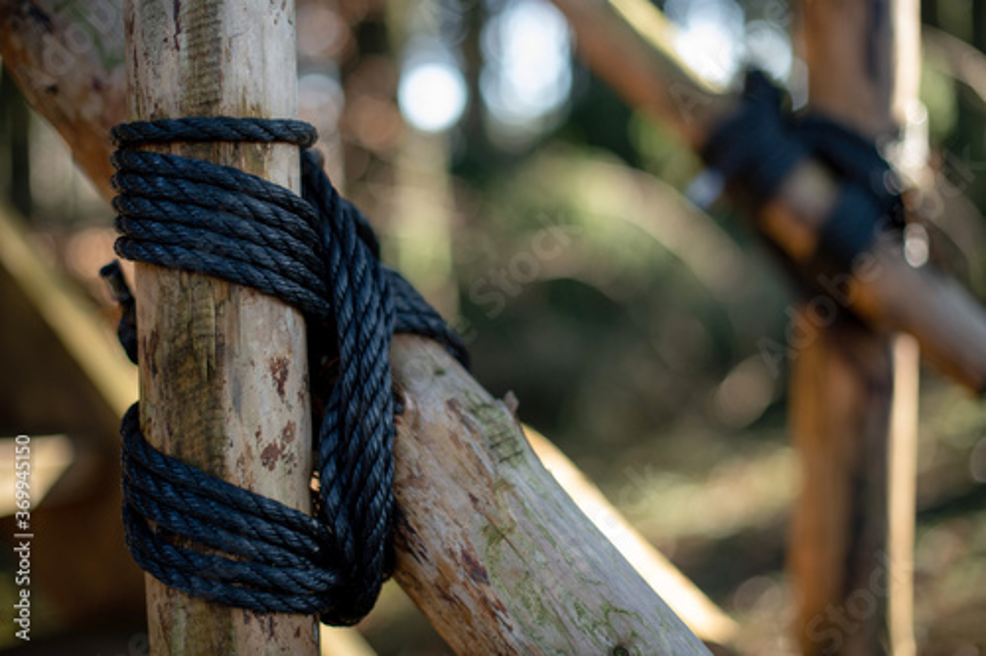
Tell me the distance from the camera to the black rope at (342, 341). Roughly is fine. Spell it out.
four hundred fifty-three millimetres
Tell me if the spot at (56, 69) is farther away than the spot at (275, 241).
yes
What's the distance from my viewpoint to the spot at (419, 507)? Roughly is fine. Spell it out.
four hundred fifty-six millimetres
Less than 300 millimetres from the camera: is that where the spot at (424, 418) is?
no
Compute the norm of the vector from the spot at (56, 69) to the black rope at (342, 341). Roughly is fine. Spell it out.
two hundred thirty-two millimetres
